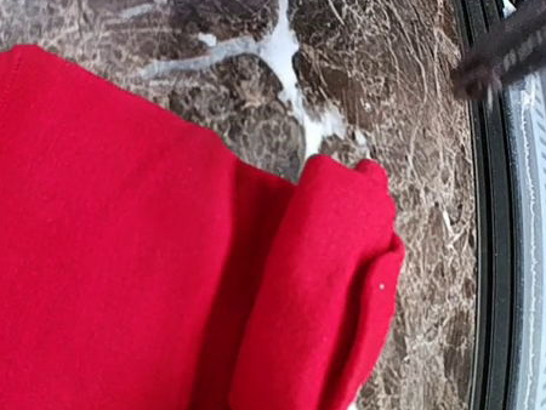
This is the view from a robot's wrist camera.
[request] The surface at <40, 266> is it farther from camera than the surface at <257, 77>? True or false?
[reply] false
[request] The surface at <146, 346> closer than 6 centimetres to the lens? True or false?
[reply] false
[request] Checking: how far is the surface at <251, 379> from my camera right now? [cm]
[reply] 7.8
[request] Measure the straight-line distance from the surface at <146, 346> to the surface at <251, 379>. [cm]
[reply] 2.2
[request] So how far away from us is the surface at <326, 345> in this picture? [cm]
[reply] 7.6
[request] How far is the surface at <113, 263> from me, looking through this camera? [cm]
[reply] 7.5
